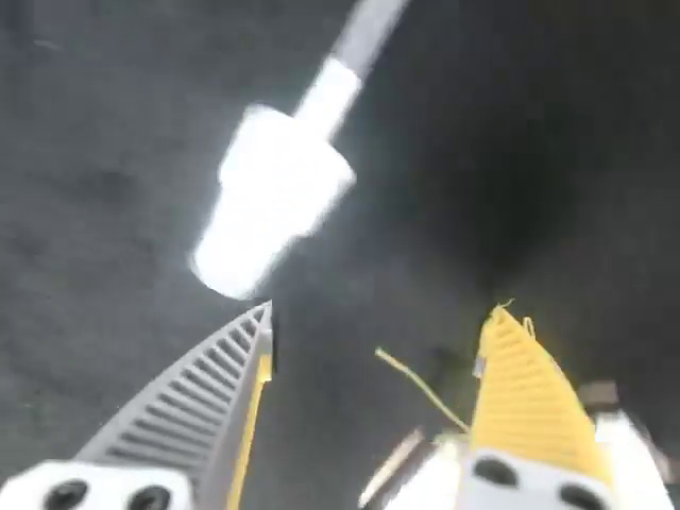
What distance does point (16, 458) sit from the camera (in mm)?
172

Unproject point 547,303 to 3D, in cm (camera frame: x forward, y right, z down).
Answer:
(14.9, 6.8, 1.6)

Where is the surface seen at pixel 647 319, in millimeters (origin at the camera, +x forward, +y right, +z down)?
(153, 102, 22)

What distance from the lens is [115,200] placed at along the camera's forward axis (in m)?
0.129

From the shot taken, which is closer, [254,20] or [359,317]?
[254,20]

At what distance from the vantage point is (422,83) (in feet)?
0.390

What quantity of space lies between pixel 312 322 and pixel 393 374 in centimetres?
3.4

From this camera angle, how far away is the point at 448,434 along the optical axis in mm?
173

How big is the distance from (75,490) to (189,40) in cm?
9.4

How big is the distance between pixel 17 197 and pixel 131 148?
0.034 m

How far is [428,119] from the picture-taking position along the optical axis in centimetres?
12.3

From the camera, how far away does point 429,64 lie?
4.61 inches

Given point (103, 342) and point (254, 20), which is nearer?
point (254, 20)

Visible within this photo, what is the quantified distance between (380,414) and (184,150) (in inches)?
4.28

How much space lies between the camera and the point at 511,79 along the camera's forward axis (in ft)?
0.391

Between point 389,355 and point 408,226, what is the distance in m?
0.045

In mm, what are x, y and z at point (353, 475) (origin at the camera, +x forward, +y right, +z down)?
(181, 10, 84)

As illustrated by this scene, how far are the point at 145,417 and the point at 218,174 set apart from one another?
0.064 metres

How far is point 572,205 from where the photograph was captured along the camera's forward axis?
0.135 metres

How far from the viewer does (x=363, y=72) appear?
4.62 inches

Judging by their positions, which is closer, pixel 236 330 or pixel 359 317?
pixel 236 330
